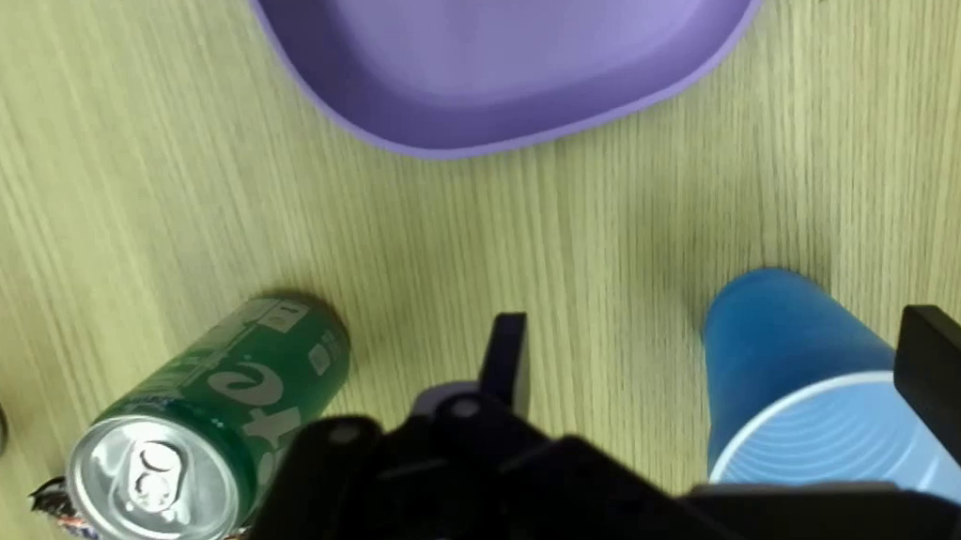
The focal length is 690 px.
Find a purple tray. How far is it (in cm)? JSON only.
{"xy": [476, 39], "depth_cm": 27.0}
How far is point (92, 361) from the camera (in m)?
0.322
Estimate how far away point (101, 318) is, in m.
0.315
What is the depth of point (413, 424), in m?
0.120
